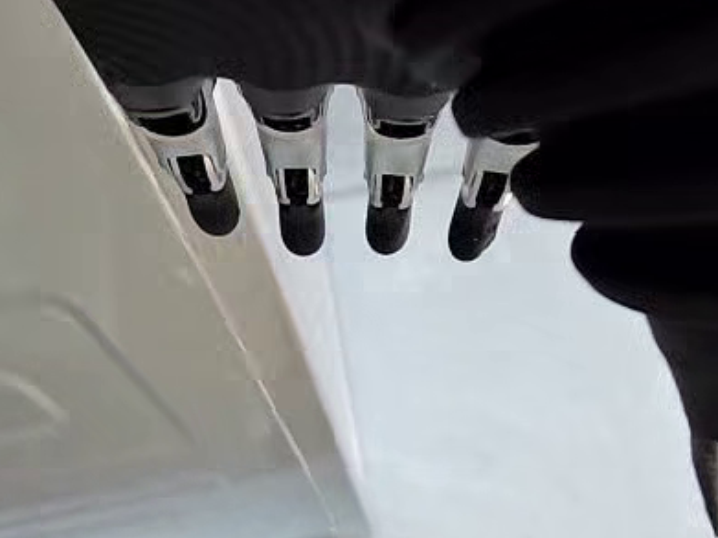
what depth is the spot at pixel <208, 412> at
9.6 inches
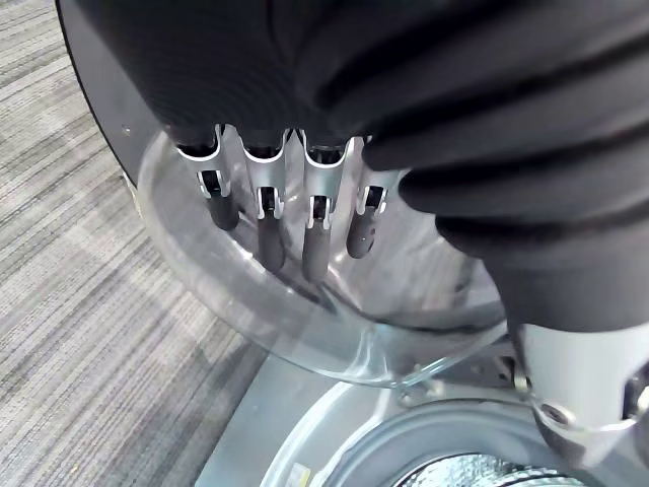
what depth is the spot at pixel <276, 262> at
7.7 inches
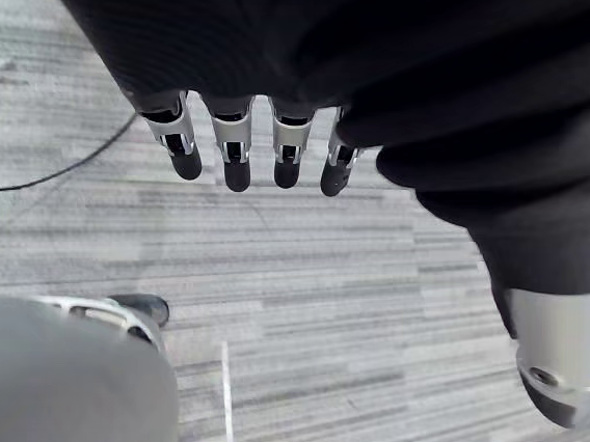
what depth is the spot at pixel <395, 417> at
25.2 inches
